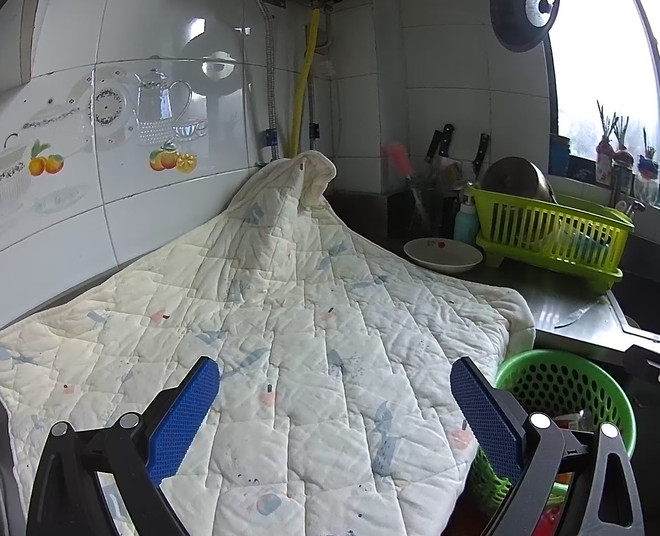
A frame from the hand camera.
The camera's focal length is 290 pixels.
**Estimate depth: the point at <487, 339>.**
0.354 m

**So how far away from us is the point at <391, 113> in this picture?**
0.753 m

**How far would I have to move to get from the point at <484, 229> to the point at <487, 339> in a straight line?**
0.326 m

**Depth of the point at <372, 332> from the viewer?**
0.403 m

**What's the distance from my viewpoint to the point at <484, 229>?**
0.588 m

